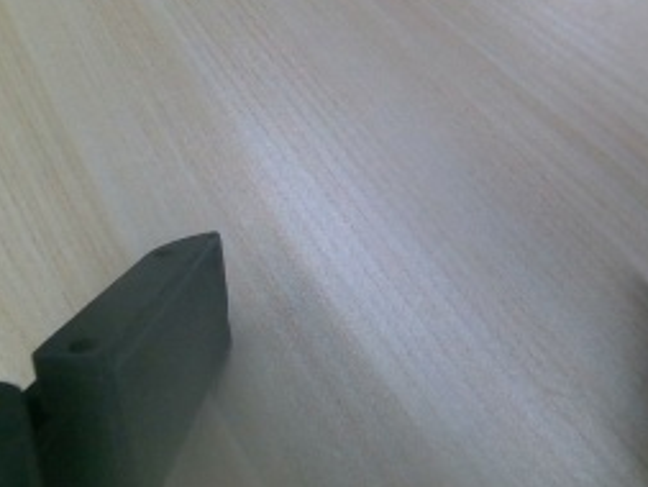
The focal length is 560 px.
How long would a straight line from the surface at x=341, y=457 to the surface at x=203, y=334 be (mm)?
33 millimetres.
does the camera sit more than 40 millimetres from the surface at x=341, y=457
Yes.
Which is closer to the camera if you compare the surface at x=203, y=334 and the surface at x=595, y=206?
The surface at x=203, y=334.
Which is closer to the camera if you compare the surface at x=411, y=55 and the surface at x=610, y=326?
The surface at x=610, y=326.
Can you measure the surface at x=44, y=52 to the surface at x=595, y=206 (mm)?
138 millimetres.
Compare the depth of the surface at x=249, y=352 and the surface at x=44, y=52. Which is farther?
The surface at x=44, y=52.
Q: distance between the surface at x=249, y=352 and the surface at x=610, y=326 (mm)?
68 millimetres.
